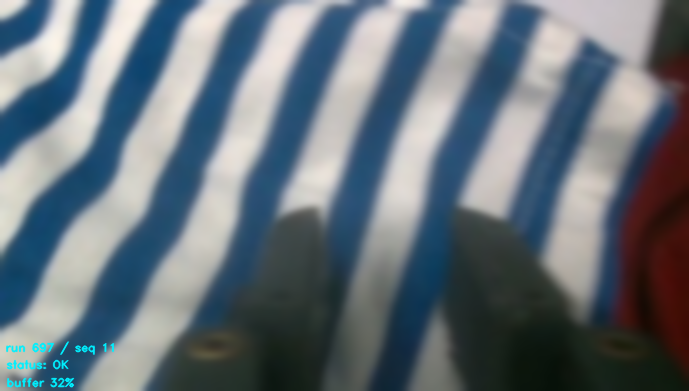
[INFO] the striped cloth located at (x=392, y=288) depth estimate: 9.5 centimetres
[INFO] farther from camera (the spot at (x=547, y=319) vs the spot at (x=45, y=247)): the spot at (x=45, y=247)
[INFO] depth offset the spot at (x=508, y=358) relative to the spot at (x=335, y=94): -3.2 centimetres
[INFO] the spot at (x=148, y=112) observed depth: 10.6 centimetres
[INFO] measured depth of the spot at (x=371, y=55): 10.5 centimetres
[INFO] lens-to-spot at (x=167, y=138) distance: 10.3 centimetres
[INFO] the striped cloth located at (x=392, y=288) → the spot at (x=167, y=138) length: 4.9 centimetres
